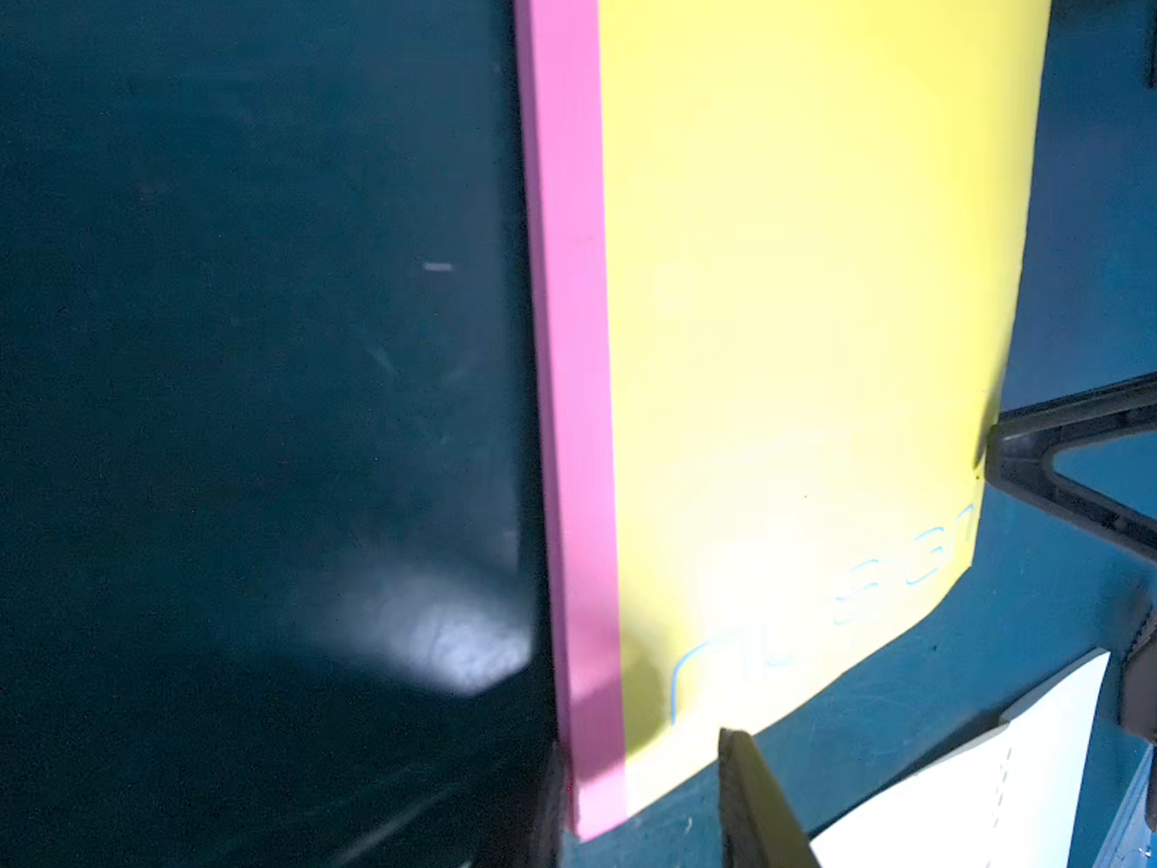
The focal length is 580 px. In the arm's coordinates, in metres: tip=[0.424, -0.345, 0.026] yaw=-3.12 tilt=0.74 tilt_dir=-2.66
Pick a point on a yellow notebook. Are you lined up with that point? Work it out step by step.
Yellow notebook: pixel (786, 9)
Going straight down, the gripper lands at: (626, 710)
Error right in the image ≈ 0.027 m
Error up in the image ≈ 0.107 m
Image right, in the arm's axes = (cos(yaw), sin(yaw)) = (cos(-3.12), sin(-3.12)) = (-1.000, -0.022)
Image up, in the arm's axes = (-sin(yaw), cos(yaw)) = (0.022, -1.000)
Move = error right · image right + error up · image up = 0.027 · (-1.000, -0.022) + 0.107 · (0.022, -1.000) = (-0.025, -0.108) m
New position = tip + move = (0.424, -0.345) + (-0.025, -0.108) = (0.399, -0.453) m
Length of the move = √((-0.025)² + (-0.108)²) = 0.111 m
Lined up (within 0.02 m)? 0.111 ≥ 0.02, so no
